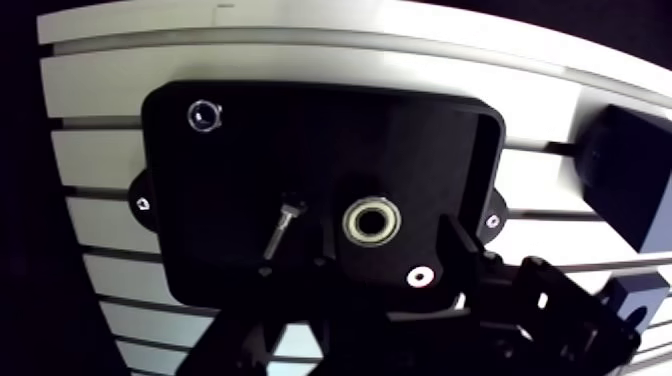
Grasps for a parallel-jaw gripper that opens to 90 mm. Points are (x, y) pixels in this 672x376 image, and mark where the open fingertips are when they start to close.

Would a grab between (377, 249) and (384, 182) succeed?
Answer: Yes

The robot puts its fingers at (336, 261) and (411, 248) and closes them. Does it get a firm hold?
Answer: No

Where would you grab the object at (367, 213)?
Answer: [[329, 230], [414, 203]]

